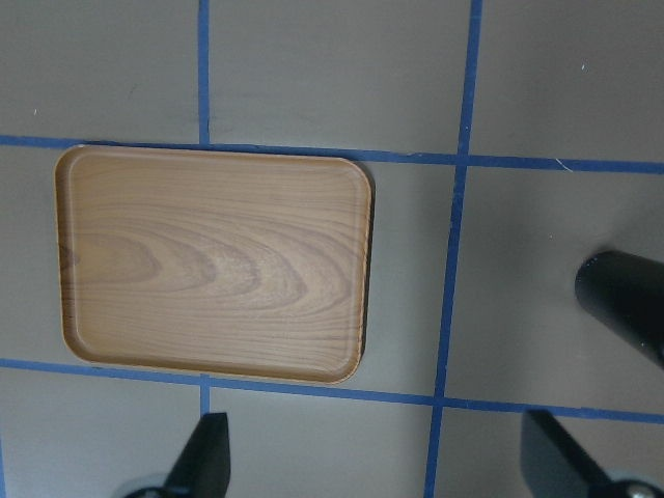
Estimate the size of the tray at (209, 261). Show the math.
Physical span: about 31.7 cm
Edges: (60, 256), (367, 272)
Span in pixels = sqrt((367 - 60)^2 + (272 - 256)^2) = 307 px
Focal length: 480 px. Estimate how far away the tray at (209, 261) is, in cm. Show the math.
Depth = focal length * physical span / span in pixels = 480 * 31.7 / 307 = 49.6 cm
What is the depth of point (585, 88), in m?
0.427
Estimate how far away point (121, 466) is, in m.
0.541
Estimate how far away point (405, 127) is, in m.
0.447
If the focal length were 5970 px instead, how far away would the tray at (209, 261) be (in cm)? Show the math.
Depth = focal length * physical span / span in pixels = 5970 * 31.7 / 307 = 616.4 cm
